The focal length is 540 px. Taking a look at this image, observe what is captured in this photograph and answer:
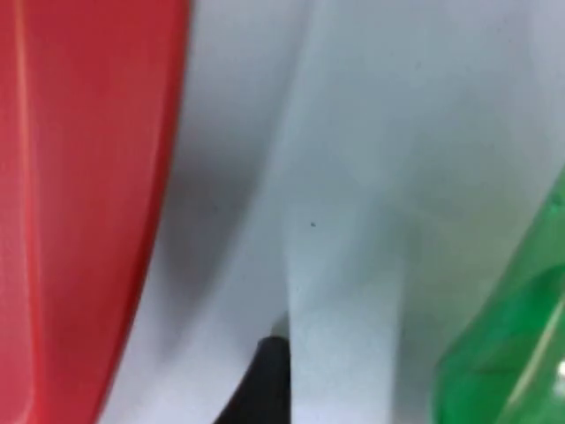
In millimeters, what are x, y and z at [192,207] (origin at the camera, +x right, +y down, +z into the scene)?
(-18, -4, 108)

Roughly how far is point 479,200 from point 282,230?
0.039 meters

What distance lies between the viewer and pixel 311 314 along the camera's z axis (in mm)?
114

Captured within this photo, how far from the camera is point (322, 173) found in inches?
4.13

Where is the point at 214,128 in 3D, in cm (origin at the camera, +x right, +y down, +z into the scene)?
(-1.3, -1.9, 10.4)

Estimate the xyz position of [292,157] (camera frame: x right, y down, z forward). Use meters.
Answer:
(0.002, -0.014, 0.104)

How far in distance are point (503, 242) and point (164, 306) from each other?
7.1 centimetres

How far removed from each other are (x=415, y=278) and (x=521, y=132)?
3.4 centimetres

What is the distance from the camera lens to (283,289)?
112mm

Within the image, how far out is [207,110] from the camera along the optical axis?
4.04 inches

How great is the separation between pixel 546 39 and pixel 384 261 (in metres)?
0.050

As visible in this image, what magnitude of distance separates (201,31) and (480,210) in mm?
63

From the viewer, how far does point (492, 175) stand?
10.4 cm

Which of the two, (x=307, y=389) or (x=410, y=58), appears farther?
(x=307, y=389)

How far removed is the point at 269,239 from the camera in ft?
0.359

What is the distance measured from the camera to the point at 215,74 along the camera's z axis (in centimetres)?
10.1

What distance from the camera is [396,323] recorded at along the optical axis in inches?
4.46

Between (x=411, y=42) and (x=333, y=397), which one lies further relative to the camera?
(x=333, y=397)

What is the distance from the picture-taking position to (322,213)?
0.107 metres

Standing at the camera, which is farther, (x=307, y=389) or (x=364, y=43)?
(x=307, y=389)
